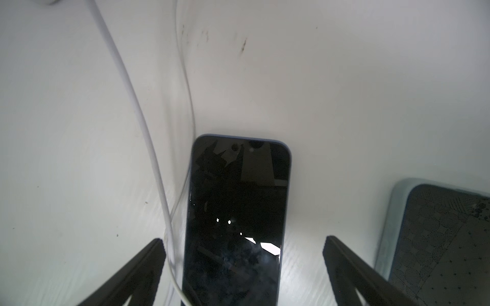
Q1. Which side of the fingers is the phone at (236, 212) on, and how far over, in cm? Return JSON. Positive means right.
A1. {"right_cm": -0.5}

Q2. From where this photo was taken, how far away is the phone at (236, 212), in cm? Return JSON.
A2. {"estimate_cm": 12.4}

